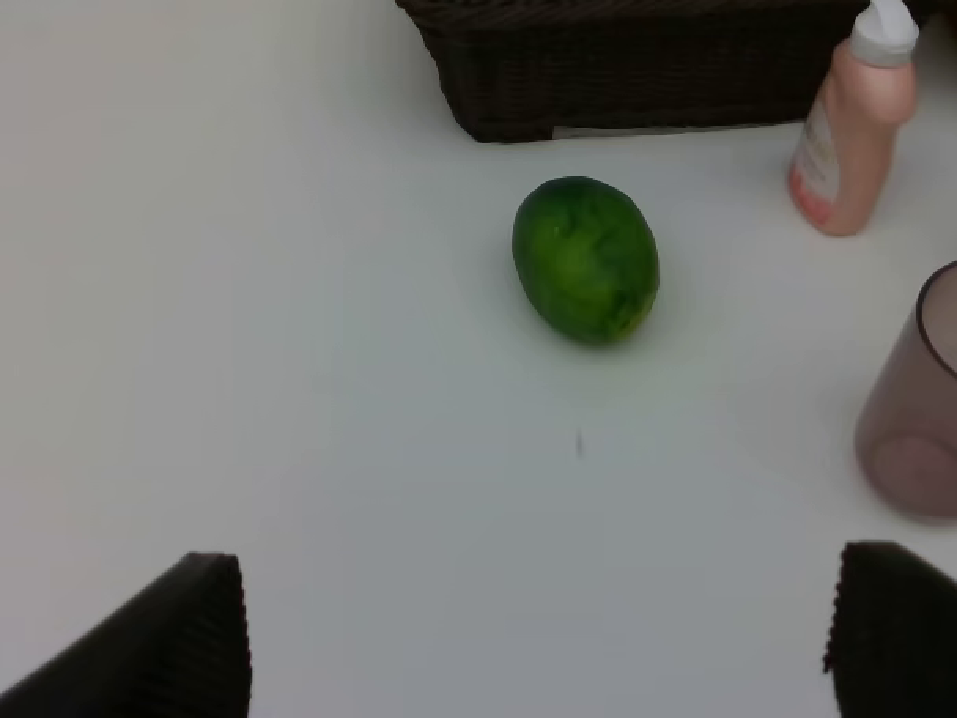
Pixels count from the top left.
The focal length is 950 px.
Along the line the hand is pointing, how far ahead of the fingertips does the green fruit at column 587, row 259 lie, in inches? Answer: I'd say 11.8 in.
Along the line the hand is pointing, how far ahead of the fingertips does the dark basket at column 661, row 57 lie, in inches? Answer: I'd say 15.8 in.
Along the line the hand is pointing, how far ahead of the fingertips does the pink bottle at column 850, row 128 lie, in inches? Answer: I'd say 13.5 in.
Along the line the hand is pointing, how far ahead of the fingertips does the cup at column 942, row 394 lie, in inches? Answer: I'd say 7.8 in.
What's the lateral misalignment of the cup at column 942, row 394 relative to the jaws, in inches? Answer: For the cup at column 942, row 394: 5.8 in to the right.
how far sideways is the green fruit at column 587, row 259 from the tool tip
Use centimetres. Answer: Approximately 3.2 cm to the right.
